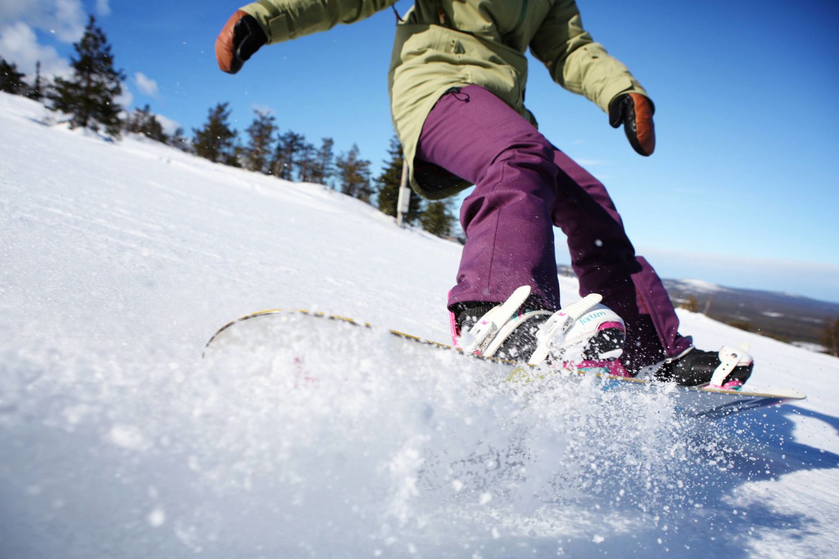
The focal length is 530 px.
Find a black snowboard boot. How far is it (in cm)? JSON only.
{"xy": [707, 368], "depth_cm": 119.0}
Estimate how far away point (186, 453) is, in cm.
59.5
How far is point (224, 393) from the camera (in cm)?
67.6
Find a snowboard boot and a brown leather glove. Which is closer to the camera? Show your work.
Snowboard boot: at (543, 333), depth ~ 84.8 cm
Brown leather glove: at (634, 120), depth ~ 126.8 cm
Compare the depths: 84.8 < 126.8
Closer to the camera: snowboard boot
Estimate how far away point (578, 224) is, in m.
1.364
